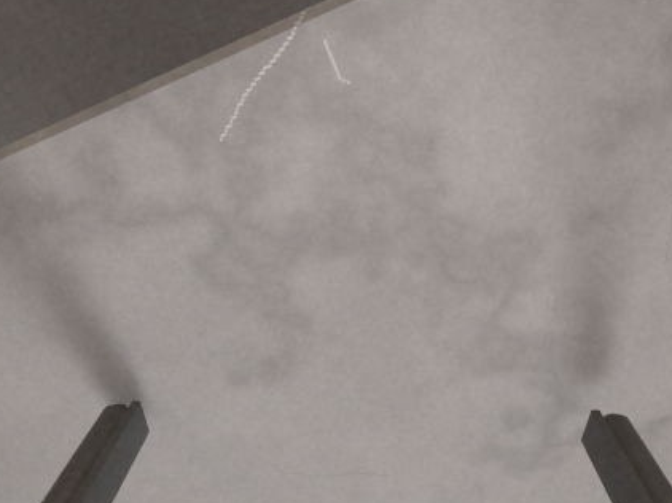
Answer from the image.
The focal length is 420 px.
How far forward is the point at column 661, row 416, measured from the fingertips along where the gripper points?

8 mm.

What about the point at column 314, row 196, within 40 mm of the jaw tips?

No.

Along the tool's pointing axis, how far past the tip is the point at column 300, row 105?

6 mm.

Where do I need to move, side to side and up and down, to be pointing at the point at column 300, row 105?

Left: 12 mm; up: 76 mm.

